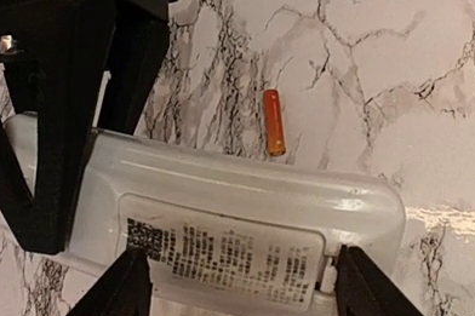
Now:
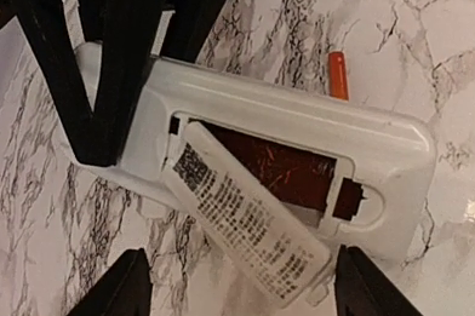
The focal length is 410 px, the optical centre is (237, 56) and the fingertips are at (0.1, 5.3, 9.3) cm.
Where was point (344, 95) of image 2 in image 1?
[278, 132]
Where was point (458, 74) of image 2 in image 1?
[388, 108]
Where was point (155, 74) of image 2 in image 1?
[98, 152]
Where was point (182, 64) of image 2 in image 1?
[126, 139]
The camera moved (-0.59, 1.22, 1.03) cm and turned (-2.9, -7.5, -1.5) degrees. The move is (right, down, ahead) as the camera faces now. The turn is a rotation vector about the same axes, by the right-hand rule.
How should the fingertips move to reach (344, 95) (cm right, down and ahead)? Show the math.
In image 1: (278, 132)
Lens distortion: small
With the camera's turn undone = (278, 132) rotated by (2.9, 7.5, 1.5) degrees = (331, 114)
Disparity in y = 114 − 95 = 19 px
Pixels from centre = 114 − 56 = 58 px
Depth = (focal length × move down − pixels from centre × move ahead) ÷ disparity = (410 × 1.22 − 58 × 1.03) ÷ 19 = (500.2 − 59.74) ÷ 19 = 440.46 ÷ 19 = 23.2 cm
Right of the camera ≈ 6.2 cm
Down from the camera ≈ 2.3 cm
Offset = (right, down, depth) − fingertips = (6.2, 2.3, 23.2) − (0.1, 5.3, 9.3) = (6.1, -3.0, 13.9) cm
Between the fingers? no
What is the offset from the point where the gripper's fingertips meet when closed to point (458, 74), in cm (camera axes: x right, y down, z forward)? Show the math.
In image 1: (388, 108)
Lens distortion: too large to triangulate
Estimated depth ≈ 20.9 cm
Right of the camera ≈ 12.5 cm
Down from the camera ≈ 1.0 cm
Offset = (right, down, depth) − fingertips = (12.5, 1.0, 20.9) − (0.1, 5.3, 9.3) = (12.4, -4.3, 11.6) cm
Between the fingers? no
